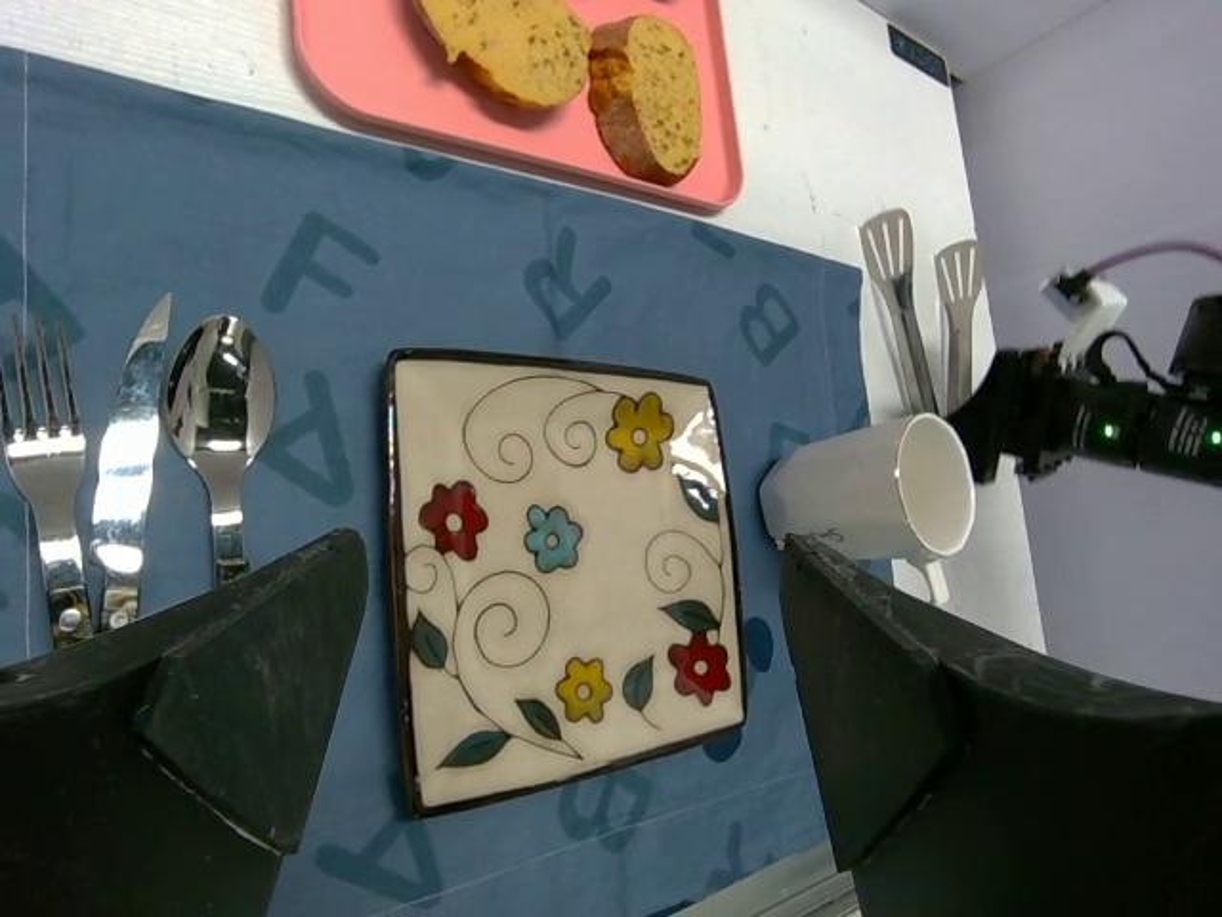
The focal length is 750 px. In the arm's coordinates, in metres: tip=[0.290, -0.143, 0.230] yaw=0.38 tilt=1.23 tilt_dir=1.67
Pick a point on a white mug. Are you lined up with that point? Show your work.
White mug: at (860, 497)
Where the gripper would land if lowered straight down: (273, 605)
Gap right in the image ≈ 0.289 m
Gap up in the image ≈ 0.069 m
Image right, in the arm's axes = (cos(yaw), sin(yaw)) = (cos(0.38), sin(0.38)) = (0.929, 0.371)
Image up, in the arm's axes = (-sin(yaw), cos(yaw)) = (-0.371, 0.929)
Move = gap right × image right + gap up × image up = 0.289 × (0.929, 0.371) + 0.069 × (-0.371, 0.929) = (0.243, 0.171) m
Target = tip + move = (0.290, -0.143) + (0.243, 0.171) = (0.533, 0.028) m
Length of the move = √(0.243² + 0.171²) = 0.297 m
Lined up (within 0.02 m)? 0.297 ≥ 0.02, so no
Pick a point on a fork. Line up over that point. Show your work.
Fork: at (42, 478)
Where the gripper would land if lowered straight down: (273, 605)
Gap right in the image ≈ -0.087 m
Gap up in the image ≈ 0.041 m
Image right, in the arm's axes = (cos(yaw), sin(yaw)) = (cos(0.38), sin(0.38)) = (0.929, 0.371)
Image up, in the arm's axes = (-sin(yaw), cos(yaw)) = (-0.371, 0.929)
Move = gap right × image right + gap up × image up = -0.087 × (0.929, 0.371) + 0.041 × (-0.371, 0.929) = (-0.096, 0.006) m
Target = tip + move = (0.290, -0.143) + (-0.096, 0.006) = (0.194, -0.137) m
Length of the move = √((-0.096)² + 0.006²) = 0.096 m
Lined up to begin with (within 0.02 m)? 0.096 ≥ 0.02, so no
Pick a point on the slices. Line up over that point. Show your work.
Slices: at (650, 86)
Where the gripper would land if lowered straight down: (273, 605)
Gap right in the image ≈ 0.180 m
Gap up in the image ≈ 0.326 m
Image right, in the arm's axes = (cos(yaw), sin(yaw)) = (cos(0.38), sin(0.38)) = (0.929, 0.371)
Image up, in the arm's axes = (-sin(yaw), cos(yaw)) = (-0.371, 0.929)
Move = gap right × image right + gap up × image up = 0.180 × (0.929, 0.371) + 0.326 × (-0.371, 0.929) = (0.046, 0.370) m
Target = tip + move = (0.290, -0.143) + (0.046, 0.370) = (0.336, 0.227) m
Length of the move = √(0.046² + 0.370²) = 0.373 m
Lined up to begin with (within 0.02 m)? 0.373 ≥ 0.02, so no
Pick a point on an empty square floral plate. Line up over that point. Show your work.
Empty square floral plate: at (573, 459)
Where the gripper would land if lowered straight down: (273, 605)
Gap right in the image ≈ 0.143 m
Gap up in the image ≈ 0.084 m
Image right, in the arm's axes = (cos(yaw), sin(yaw)) = (cos(0.38), sin(0.38)) = (0.929, 0.371)
Image up, in the arm's axes = (-sin(yaw), cos(yaw)) = (-0.371, 0.929)
Move = gap right × image right + gap up × image up = 0.143 × (0.929, 0.371) + 0.084 × (-0.371, 0.929) = (0.102, 0.131) m
Target = tip + move = (0.290, -0.143) + (0.102, 0.131) = (0.392, -0.012) m
Length of the move = √(0.102² + 0.131²) = 0.166 m
Lined up to begin with (within 0.02 m)? 0.166 ≥ 0.02, so no
